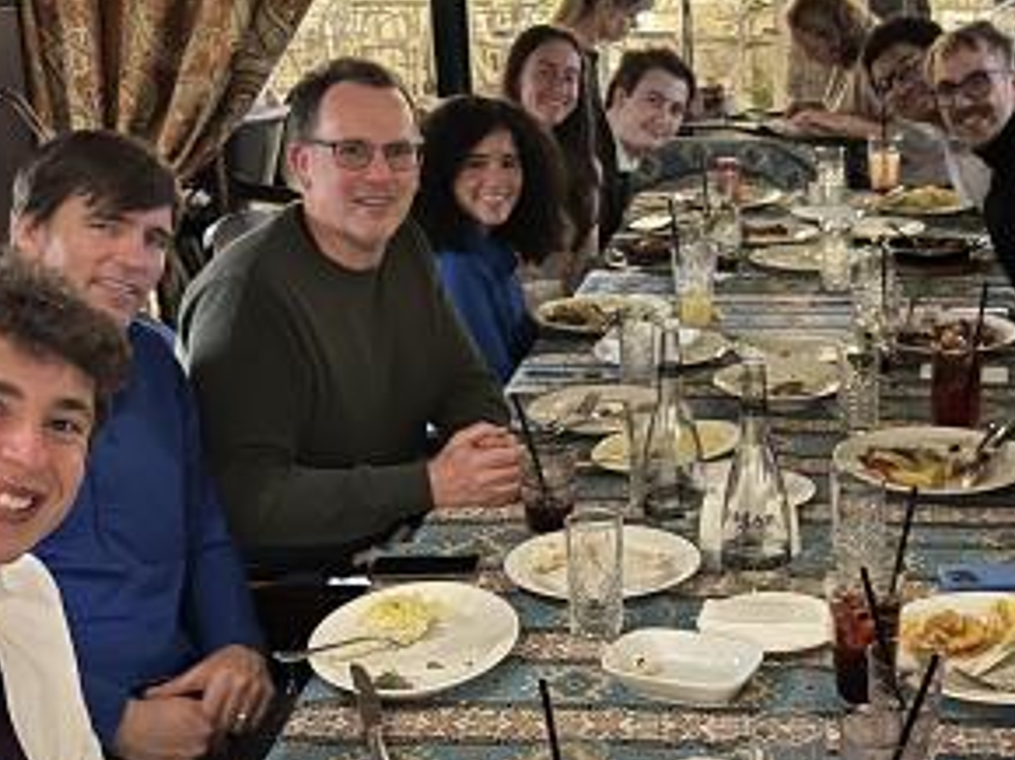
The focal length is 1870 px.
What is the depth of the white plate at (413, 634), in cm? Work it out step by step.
Endpoints: (310, 639), (519, 639)
Physical size ≈ 21.5 cm
Apparent size = 519 - 310 = 209 px
Depth = focal length · physical size / apparent size = 1870 · 21.5 / 209 = 192.4 cm
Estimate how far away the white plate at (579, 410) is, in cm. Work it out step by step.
Endpoints: (523, 406), (654, 398)
Physical size ≈ 19.4 cm
Apparent size = √((654 - 523)² + (406 - 398)²) = 131 px
Depth = focal length · physical size / apparent size = 1870 · 19.4 / 131 = 276.9 cm
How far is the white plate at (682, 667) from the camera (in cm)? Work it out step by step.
Endpoints: (601, 662), (761, 667)
Physical size ≈ 15.7 cm
Apparent size = √((761 - 601)² + (667 - 662)²) = 160 px
Depth = focal length · physical size / apparent size = 1870 · 15.7 / 160 = 183.5 cm
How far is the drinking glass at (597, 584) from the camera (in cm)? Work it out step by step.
Endpoints: (594, 510), (593, 641)
Physical size ≈ 13.7 cm
Apparent size = √((594 - 593)² + (641 - 510)²) = 131 px
Depth = focal length · physical size / apparent size = 1870 · 13.7 / 131 = 195.6 cm
